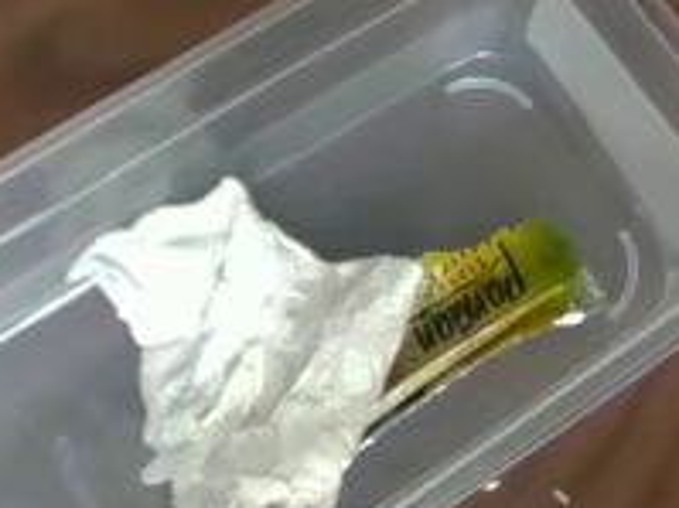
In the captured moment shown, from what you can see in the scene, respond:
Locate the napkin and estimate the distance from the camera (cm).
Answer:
(240, 376), 34.4 cm

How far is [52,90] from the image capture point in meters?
0.41

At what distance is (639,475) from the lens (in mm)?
370

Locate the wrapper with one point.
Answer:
(493,291)

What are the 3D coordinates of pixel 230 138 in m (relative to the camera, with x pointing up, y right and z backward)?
(0.038, -0.035, -0.359)

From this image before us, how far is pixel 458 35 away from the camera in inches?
14.72

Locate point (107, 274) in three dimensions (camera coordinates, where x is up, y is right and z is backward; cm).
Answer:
(-0.5, -7.3, -36.1)

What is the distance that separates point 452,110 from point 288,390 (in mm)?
124

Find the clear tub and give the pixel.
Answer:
(660, 124)

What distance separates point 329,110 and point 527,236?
8.0 cm

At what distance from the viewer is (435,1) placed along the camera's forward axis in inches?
13.49

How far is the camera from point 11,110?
41.3 centimetres

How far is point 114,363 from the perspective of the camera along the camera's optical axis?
1.265 feet

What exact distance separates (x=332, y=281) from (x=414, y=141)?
0.08 meters

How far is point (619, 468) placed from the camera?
1.216ft

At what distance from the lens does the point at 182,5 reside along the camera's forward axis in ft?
1.37
